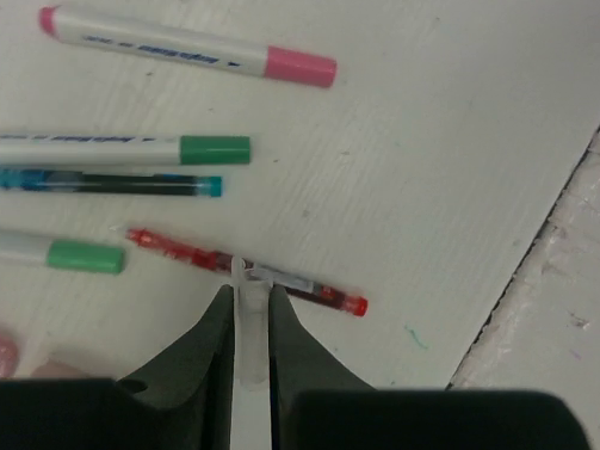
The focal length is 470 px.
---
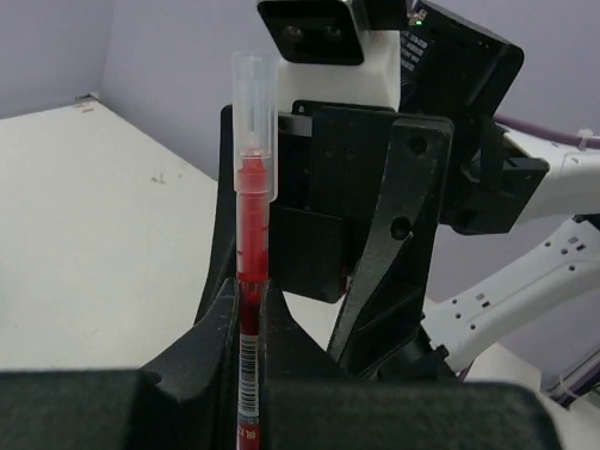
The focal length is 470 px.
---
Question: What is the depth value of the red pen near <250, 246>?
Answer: 13.9 cm.

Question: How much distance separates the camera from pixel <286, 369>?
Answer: 8.2 cm.

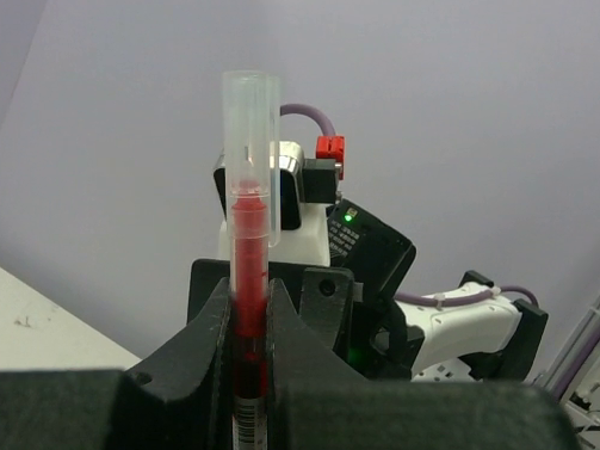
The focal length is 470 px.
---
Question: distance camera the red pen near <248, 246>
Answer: 11.2 cm.

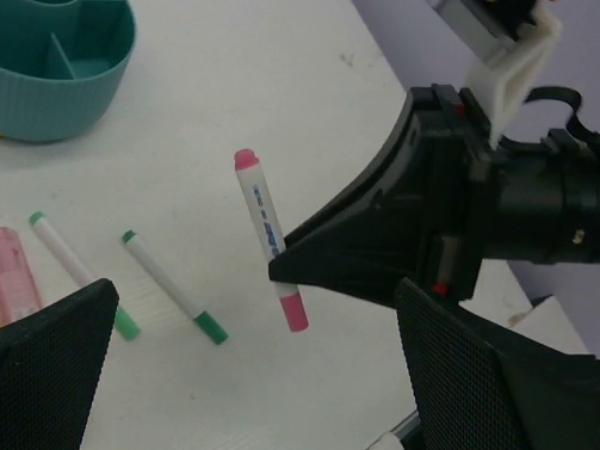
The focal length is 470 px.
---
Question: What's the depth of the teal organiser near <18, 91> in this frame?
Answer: 30.7 cm.

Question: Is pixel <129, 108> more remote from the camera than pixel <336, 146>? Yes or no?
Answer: No.

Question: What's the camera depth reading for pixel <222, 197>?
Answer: 46.1 cm.

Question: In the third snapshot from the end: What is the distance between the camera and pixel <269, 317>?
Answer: 11.1 cm.

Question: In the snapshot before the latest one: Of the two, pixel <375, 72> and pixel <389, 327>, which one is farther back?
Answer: Pixel <375, 72>.

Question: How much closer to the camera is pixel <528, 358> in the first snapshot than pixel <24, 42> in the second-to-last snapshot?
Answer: 56.9 cm.

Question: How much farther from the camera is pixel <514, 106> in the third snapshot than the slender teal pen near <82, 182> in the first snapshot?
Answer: 49.5 cm.

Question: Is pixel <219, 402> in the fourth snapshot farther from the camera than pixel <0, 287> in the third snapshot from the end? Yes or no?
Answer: No.

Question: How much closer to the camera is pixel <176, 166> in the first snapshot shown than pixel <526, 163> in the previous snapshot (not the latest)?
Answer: 48.7 cm.

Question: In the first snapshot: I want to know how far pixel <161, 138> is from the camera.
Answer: 20.0 cm.

